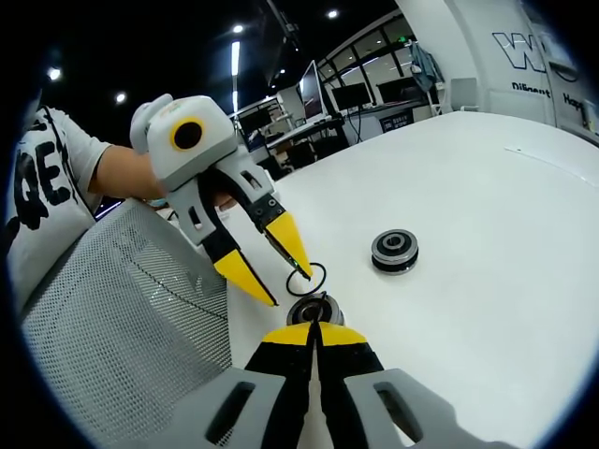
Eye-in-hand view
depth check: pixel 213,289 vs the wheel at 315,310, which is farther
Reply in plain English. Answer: Pixel 213,289, it's more distant.
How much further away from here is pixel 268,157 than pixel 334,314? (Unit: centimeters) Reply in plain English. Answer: Looks like 352.5 centimetres.
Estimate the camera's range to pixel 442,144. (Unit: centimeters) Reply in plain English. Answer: Approximately 35.6 centimetres.
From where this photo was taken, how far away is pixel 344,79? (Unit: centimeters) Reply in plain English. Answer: Approximately 354.3 centimetres.
